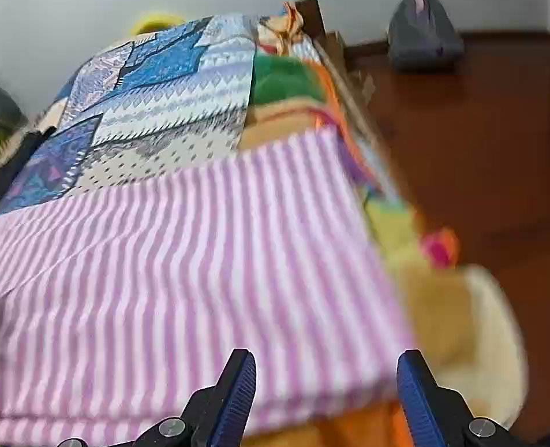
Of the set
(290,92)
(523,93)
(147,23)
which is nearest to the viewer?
(290,92)

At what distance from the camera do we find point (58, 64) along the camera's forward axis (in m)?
1.452

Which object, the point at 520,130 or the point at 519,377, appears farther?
the point at 520,130

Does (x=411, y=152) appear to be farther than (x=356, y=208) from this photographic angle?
Yes

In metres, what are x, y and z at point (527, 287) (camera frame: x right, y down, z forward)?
(0.560, 0.127, 0.640)

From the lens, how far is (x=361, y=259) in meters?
0.191

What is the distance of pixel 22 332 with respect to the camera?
0.201m

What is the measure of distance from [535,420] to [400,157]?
81.2 centimetres

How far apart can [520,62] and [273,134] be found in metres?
1.618

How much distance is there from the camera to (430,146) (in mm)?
1026

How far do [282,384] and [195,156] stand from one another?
10.88 inches

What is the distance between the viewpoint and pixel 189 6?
1391mm

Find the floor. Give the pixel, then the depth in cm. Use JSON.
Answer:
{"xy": [496, 120], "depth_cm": 102.8}

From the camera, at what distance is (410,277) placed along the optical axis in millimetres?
214

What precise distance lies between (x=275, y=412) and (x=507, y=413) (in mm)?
153

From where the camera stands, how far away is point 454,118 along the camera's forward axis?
1089 mm

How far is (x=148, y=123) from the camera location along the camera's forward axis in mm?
448

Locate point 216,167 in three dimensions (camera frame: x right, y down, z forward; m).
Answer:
(-0.051, -0.049, 0.307)
